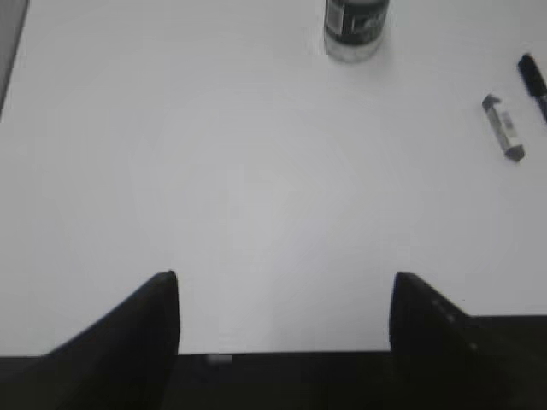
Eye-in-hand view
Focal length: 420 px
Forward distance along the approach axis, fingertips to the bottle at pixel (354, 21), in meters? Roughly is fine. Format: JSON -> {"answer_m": 0.31}
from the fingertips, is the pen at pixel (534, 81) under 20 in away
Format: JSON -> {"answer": true}
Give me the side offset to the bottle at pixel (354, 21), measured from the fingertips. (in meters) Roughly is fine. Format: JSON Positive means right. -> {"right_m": 0.07}
